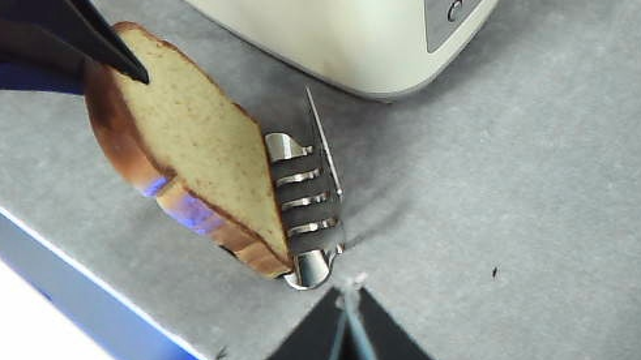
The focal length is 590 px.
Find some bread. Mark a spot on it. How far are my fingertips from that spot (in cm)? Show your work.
Where the fingertips would meet: pixel (354, 299), depth ≈ 13.4 cm
Bread: pixel (186, 145), depth ≈ 27.9 cm
Ahead = object depth - fingertip depth = 27.9 - 13.4 = 14.5 cm
Right of the fingertips ≈ -8.0 cm
Down from the fingertips ≈ -4.5 cm
Distance = √(ahead² + right² + down²) = √(14.5² + (-8.0)² + (-4.5)²) = 17.2 cm
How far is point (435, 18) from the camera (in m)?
0.343
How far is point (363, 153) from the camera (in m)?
0.388
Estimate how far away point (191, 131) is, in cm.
29.1
